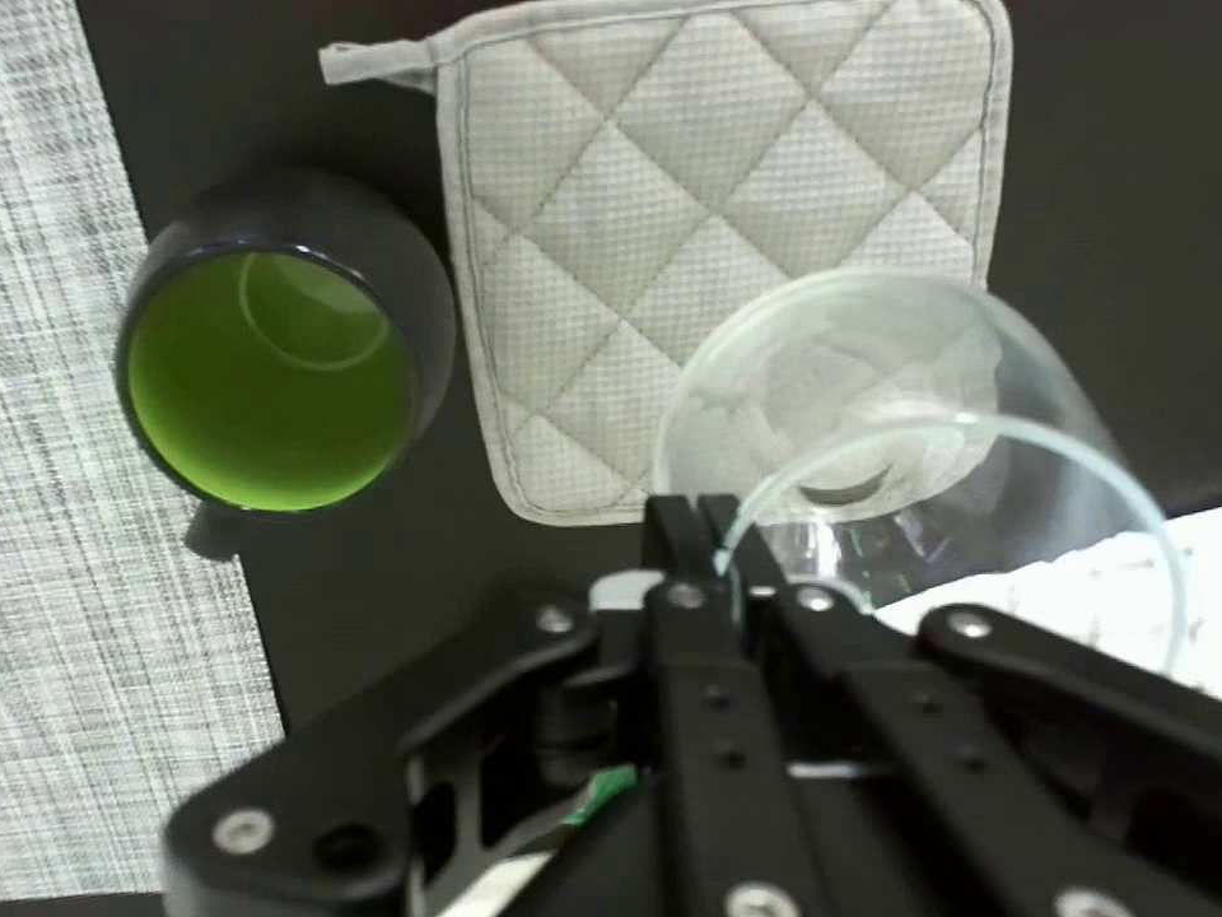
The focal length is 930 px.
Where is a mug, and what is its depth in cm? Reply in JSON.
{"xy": [281, 368], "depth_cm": 36.1}
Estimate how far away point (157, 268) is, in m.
0.256
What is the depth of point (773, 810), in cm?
8.0
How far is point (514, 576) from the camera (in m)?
0.432
